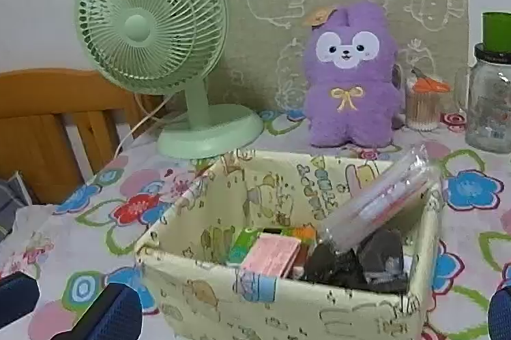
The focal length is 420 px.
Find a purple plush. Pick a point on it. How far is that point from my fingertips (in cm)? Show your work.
Where the fingertips would meet: pixel (317, 284), depth ≈ 12.9 cm
Purple plush: pixel (353, 99), depth ≈ 55.9 cm
Forward = object depth − fingertip depth = 55.9 − 12.9 = 43.0 cm
Right of the fingertips ≈ 5.1 cm
Down from the fingertips ≈ -12.9 cm
Total distance = √(forward² + right² + down²) = √(43.0² + 5.1² + (-12.9)²) = 45.2 cm
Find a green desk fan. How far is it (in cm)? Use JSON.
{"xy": [152, 1], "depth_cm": 44.8}
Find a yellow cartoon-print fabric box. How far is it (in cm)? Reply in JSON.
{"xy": [326, 330], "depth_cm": 24.1}
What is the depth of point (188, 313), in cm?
28.4
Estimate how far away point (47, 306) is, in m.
0.35
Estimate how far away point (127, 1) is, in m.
0.45
